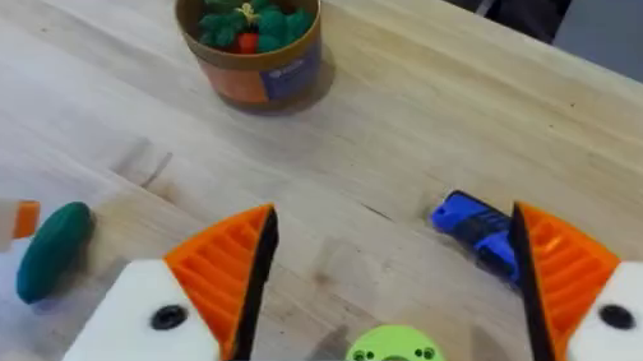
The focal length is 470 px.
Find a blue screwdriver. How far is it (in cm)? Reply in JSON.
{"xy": [476, 228], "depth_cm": 42.8}
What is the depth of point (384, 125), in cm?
51.6
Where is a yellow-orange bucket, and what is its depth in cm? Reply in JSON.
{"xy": [250, 32], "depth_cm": 47.2}
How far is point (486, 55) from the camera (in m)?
0.58
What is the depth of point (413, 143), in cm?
50.8
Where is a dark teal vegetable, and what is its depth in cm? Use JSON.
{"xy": [51, 249], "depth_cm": 39.4}
